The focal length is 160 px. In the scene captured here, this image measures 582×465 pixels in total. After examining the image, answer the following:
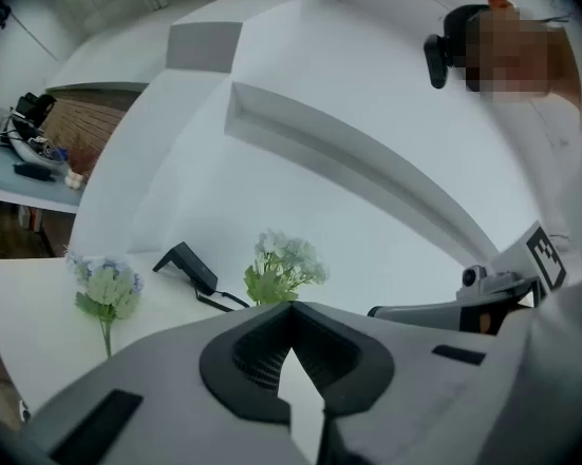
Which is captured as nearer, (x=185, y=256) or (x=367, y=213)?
(x=185, y=256)

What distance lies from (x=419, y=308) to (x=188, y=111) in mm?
700

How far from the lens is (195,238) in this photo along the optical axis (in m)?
0.567

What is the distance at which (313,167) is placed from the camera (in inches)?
24.06

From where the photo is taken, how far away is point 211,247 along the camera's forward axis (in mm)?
570

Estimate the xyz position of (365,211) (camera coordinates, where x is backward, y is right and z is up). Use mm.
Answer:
(-619, 309, 85)

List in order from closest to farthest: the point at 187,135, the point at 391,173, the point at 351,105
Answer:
the point at 187,135 → the point at 351,105 → the point at 391,173

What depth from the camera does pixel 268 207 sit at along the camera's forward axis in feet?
1.941

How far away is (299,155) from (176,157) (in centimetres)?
45.4

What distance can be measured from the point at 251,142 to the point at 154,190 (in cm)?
41.2

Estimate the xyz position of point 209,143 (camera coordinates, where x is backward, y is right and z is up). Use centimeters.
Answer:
(-54.2, -32.4, 35.1)

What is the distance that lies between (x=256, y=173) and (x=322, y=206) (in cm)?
29.1

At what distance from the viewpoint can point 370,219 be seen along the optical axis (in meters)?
0.618

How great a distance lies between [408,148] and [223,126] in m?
0.738

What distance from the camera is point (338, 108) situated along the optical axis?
461mm

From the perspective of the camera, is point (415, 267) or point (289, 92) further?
point (415, 267)

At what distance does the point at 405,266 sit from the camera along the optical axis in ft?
2.038

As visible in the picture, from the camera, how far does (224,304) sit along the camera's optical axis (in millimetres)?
471

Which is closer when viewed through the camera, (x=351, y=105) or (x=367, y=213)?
(x=351, y=105)

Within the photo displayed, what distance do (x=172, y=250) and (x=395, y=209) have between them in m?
0.853

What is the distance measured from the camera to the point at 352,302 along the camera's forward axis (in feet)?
1.957

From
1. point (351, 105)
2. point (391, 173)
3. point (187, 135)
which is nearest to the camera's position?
point (187, 135)

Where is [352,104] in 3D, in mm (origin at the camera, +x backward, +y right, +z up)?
(-465, 226, 466)
